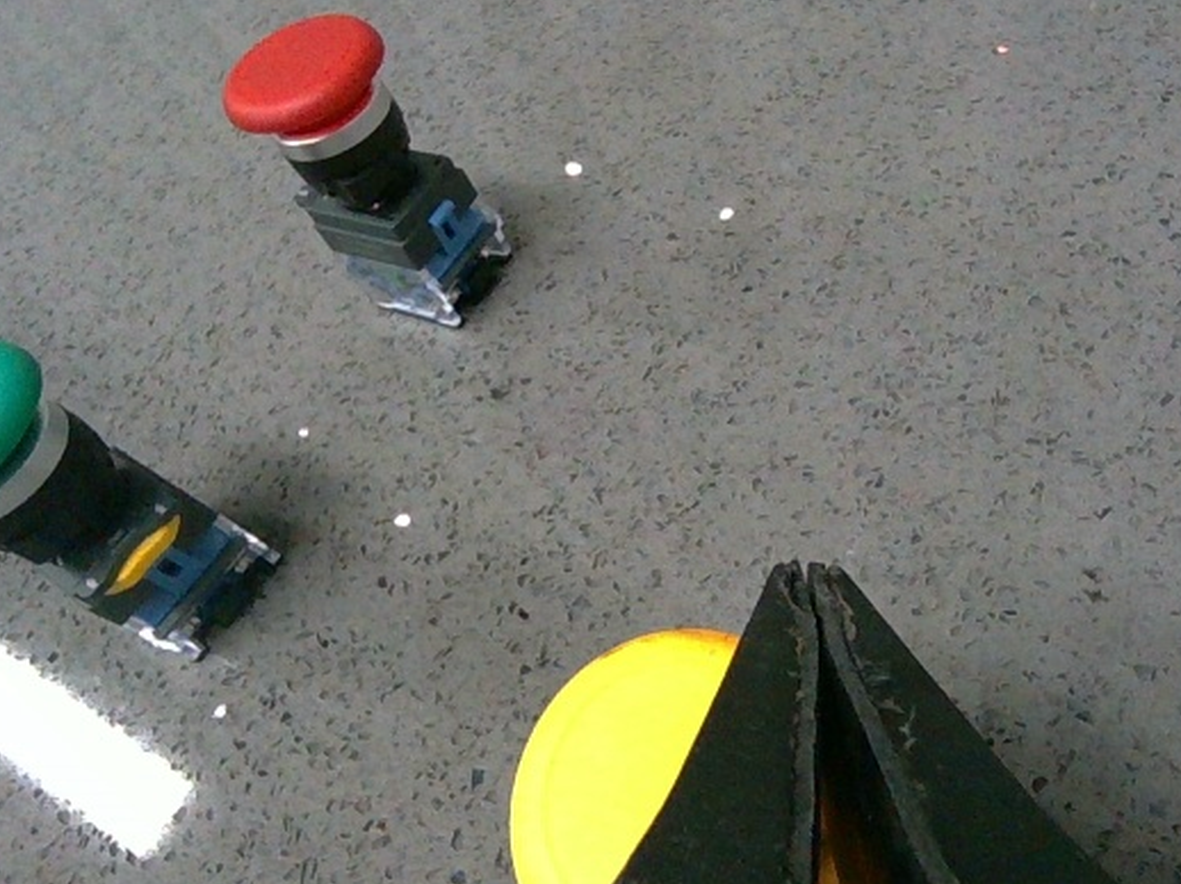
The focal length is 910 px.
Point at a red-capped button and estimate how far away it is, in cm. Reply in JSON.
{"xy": [302, 80], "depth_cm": 19.4}
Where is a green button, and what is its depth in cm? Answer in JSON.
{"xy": [3, 367], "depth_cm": 15.6}
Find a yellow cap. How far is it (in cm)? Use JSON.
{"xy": [612, 743], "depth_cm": 9.6}
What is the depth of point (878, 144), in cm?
24.2
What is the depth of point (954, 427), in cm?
19.1
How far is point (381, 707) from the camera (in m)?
0.184
